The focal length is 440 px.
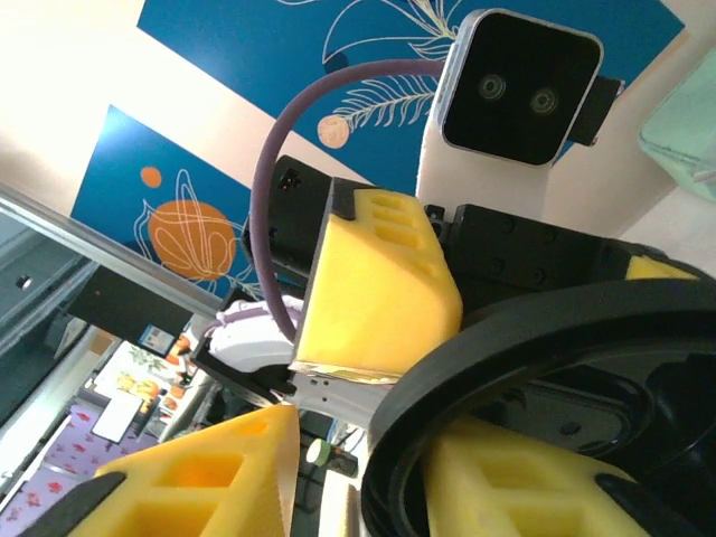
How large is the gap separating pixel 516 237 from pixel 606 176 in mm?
633

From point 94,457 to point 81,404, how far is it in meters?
0.448

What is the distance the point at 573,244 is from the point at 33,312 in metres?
5.540

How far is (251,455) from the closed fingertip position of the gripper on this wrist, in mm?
31

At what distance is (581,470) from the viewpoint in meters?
0.065

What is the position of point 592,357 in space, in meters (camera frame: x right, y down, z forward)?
(0.033, 0.012, 0.061)

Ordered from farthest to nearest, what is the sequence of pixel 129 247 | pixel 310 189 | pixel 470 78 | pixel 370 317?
pixel 129 247, pixel 310 189, pixel 470 78, pixel 370 317

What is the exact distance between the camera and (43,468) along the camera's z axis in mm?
3562

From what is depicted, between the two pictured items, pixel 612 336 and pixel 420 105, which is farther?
pixel 420 105

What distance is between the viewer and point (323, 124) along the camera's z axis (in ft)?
2.184

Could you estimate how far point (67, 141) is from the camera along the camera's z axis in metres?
0.704

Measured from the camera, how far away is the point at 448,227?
161 mm

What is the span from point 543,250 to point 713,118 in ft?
1.670

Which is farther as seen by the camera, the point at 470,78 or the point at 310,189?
the point at 310,189

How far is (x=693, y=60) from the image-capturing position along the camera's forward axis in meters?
0.588

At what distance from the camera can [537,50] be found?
13.7cm

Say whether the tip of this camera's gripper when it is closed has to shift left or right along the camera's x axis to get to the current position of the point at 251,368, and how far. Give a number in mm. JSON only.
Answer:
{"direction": "left", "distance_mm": 107}

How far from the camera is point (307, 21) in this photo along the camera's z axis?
596 millimetres

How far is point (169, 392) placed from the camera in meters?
3.826

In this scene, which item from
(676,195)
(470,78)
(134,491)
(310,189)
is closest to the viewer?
(134,491)

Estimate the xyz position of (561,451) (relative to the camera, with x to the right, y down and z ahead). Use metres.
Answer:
(0.033, 0.029, 0.070)

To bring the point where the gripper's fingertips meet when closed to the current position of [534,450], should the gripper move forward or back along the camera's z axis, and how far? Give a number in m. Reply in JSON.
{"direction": "back", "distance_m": 0.023}

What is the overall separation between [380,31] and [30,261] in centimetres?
545.7

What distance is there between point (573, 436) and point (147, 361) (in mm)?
4289

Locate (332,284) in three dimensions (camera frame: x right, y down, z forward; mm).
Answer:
(-5, 3, 92)

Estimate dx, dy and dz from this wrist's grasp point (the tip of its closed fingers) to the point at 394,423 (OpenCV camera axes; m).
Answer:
(0.005, -0.009, -0.023)

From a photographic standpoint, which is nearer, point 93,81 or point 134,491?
point 134,491
